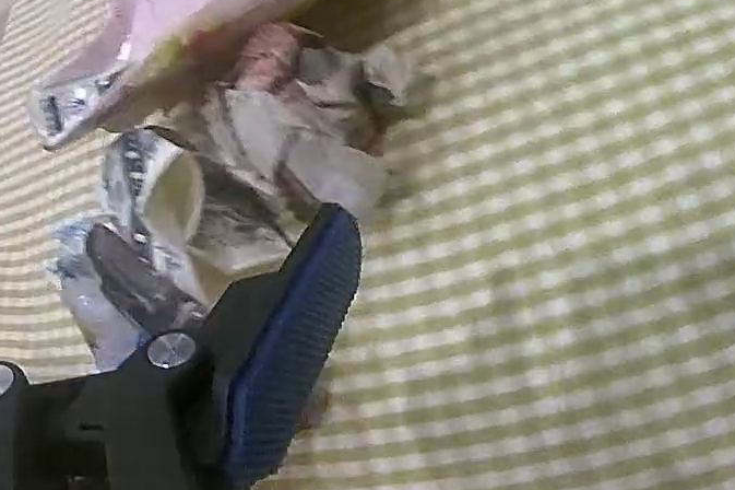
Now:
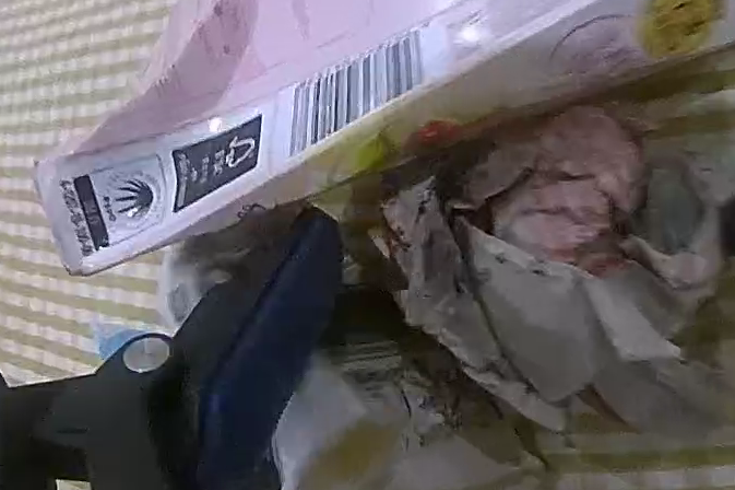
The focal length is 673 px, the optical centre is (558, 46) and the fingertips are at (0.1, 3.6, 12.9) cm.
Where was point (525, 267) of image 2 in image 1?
[242, 97]
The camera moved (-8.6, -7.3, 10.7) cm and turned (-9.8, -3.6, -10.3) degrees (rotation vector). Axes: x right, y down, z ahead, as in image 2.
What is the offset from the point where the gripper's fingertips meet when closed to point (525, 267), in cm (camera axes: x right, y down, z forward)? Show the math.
In image 1: (242, 97)
Lens distortion: noticeable, but triangulation still works here
With the camera's turn undone = (242, 97) rotated by (9.8, 3.6, 10.3) degrees = (296, -70)
Disparity in y = -70 - 267 = -337 px
Pixels from centre = -70 - 46 = -116 px
Depth = (focal length * move down - pixels from centre * move ahead) / disparity = (673 * (-7.3) - (-116) * 10.7) / (-337) = (-4912.9 - (-1241.2)) / (-337) = -3671.7 / (-337) = 10.9 cm
Right of the camera = (x - centre x) * depth / focal length = (525 - 558) * 10.9 / 673 = -0.5 cm
Down from the camera = (y - centre y) * depth / focal length = (267 - 46) * 10.9 / 673 = 3.6 cm
Offset = (right, down, depth) - fingertips = (-0.5, 3.6, 10.9) - (0.1, 3.6, 12.9) = (-0.6, 0.0, -2.0) cm
If I closed now, would that point be between the fingertips? yes
